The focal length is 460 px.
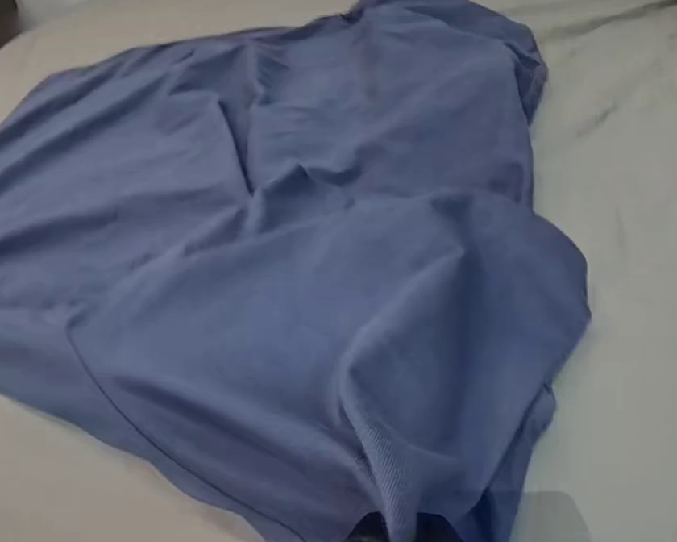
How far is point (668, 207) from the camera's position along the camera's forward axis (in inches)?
8.32

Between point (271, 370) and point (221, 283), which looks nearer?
point (271, 370)

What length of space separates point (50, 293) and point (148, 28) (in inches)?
23.86

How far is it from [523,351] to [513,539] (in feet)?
0.239

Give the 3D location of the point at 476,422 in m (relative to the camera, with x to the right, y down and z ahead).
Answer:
(0.047, 0.052, 0.147)

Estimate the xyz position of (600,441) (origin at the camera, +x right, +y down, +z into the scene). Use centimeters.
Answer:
(9.3, 6.0, 13.7)

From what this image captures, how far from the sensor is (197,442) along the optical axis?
6.30 inches

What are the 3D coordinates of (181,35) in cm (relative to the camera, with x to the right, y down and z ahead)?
(-22.4, -32.8, 57.0)

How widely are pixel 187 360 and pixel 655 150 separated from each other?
0.999ft

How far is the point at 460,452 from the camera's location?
5.46 inches

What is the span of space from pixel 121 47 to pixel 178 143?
443mm

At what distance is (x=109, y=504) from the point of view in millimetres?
154

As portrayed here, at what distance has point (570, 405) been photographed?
0.487 feet

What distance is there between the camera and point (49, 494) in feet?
0.525

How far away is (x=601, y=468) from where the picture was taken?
130 mm

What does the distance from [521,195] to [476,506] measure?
160mm

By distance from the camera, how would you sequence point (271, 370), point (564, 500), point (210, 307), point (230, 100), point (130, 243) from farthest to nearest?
point (230, 100) → point (130, 243) → point (210, 307) → point (271, 370) → point (564, 500)

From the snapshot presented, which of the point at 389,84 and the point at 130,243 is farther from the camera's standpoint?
the point at 389,84

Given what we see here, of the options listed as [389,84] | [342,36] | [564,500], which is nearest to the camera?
[564,500]

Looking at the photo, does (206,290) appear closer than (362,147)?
Yes

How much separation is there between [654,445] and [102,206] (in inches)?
12.74

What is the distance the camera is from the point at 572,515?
0.399 ft

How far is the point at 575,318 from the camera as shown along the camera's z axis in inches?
6.71
